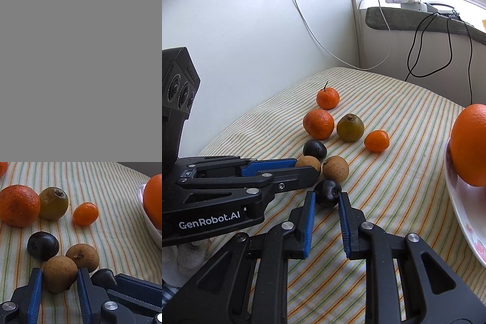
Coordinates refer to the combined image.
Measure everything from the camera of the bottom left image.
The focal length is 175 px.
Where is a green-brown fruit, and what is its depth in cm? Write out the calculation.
Position in the image: (53, 203)
Opposite edges: (53, 186), (54, 221)
Span in the image = sqrt((54 - 53)**2 + (221 - 186)**2) = 35 px
Physical span ~ 3.4 cm
Distance from the camera = focal length * physical span / span in the image = 175 * 3.4 / 35 = 17.0 cm
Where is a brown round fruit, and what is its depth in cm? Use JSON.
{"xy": [59, 273], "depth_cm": 11.7}
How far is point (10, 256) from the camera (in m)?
0.133
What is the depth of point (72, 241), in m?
0.168
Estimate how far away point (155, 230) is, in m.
0.182
